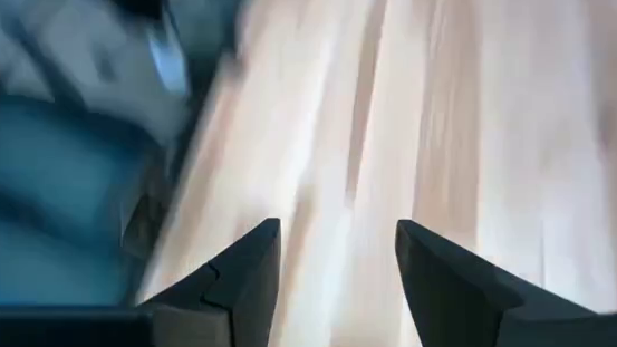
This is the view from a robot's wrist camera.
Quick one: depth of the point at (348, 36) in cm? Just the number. 36.5
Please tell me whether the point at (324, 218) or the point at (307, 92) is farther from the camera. point at (307, 92)
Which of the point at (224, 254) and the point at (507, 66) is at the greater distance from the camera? point at (507, 66)
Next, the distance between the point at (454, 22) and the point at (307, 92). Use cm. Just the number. 16.4
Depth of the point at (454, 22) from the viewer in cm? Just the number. 35.9
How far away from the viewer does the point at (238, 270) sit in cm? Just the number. 7.3
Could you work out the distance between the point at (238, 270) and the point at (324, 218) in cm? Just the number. 21.0
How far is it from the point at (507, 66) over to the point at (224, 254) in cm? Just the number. 33.8
